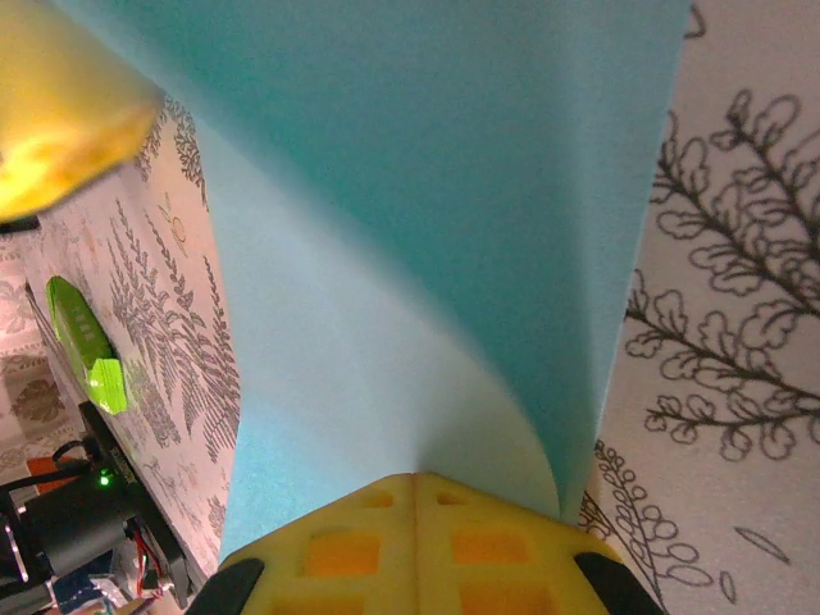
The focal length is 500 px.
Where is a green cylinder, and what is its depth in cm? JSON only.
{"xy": [89, 347], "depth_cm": 27.7}
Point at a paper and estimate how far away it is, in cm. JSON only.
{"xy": [423, 231], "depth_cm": 7.2}
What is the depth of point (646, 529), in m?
0.06
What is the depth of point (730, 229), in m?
0.04
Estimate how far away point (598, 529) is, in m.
0.07
